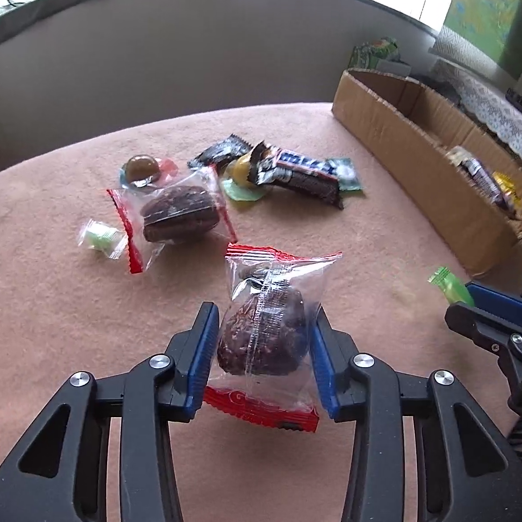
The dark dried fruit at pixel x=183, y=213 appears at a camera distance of 153mm.
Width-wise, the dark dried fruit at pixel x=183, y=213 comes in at 45mm.
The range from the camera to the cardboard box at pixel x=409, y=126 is 200mm.
